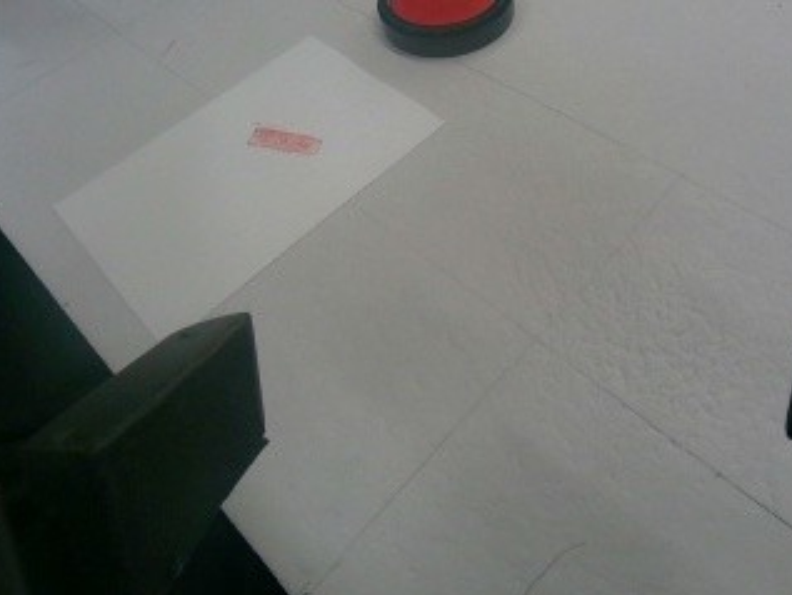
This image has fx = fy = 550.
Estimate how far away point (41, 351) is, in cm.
20.7
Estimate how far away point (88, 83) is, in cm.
28.4
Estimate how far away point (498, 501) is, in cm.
16.3
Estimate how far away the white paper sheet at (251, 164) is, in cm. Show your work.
Real size ≈ 14.6 cm
Edges: (108, 277), (366, 75)
Size in the image = √((366 - 108)² + (277 - 75)²) = 328 px
Depth = focal length × real size / size in the image = 550 × 14.6 / 328 = 24.5 cm
